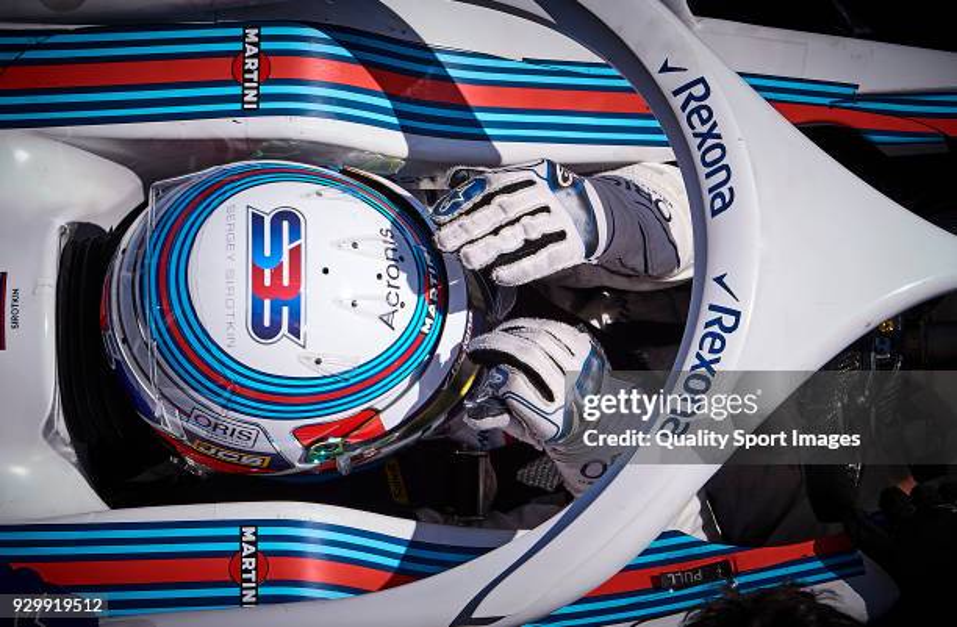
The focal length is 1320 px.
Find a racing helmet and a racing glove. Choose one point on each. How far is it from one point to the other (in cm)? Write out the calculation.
Racing helmet: pixel (286, 318), depth ≈ 109.9 cm
Racing glove: pixel (566, 222), depth ≈ 109.7 cm
Gap across the image ≈ 24.6 cm
Depth gap = 109.9 - 109.7 = 0.2 cm
Distance = √(gap across the image² + depth gap²) = √(24.6² + 0.2²) = 24.6 cm
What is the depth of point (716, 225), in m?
1.018
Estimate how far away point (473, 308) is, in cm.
120.3
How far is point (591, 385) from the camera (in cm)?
113.4
